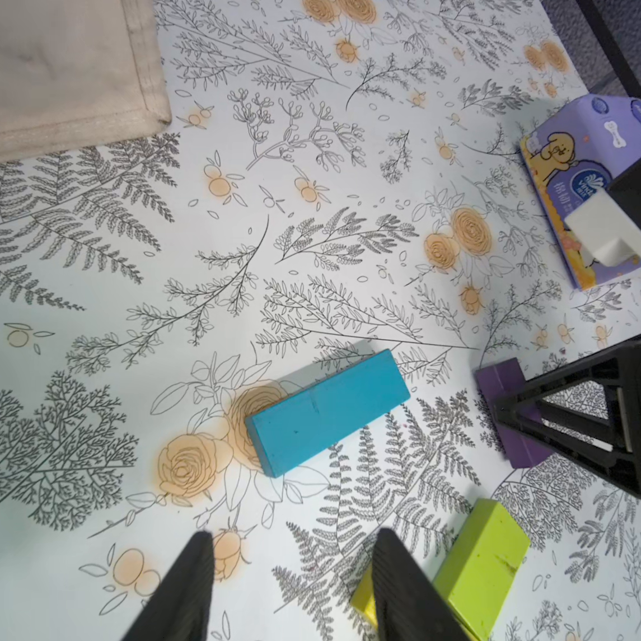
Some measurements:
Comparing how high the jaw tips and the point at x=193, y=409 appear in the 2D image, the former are lower.
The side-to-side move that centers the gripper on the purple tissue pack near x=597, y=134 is 24 cm right.
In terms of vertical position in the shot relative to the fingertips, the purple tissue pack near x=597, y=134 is further up.
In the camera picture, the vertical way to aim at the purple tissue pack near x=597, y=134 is up.
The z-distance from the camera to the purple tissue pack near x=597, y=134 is 29 cm.
